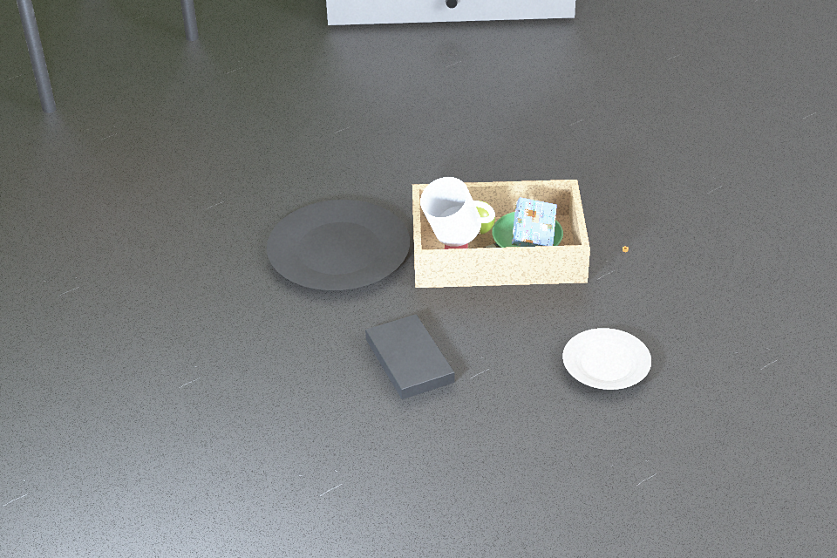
Prompt: How far off is the box near 534,223 from whoever took this picture? Round it.
Response: 241 centimetres

Prompt: Depth estimate for the plate near 607,358, please. Round it.
Response: 224 centimetres

Prompt: Report the depth value at the surface at 163,161. Round it.
Response: 269 centimetres

Prompt: Tell me how far it is between the box near 534,223 and the plate near 607,358. Round it.
Response: 30 centimetres

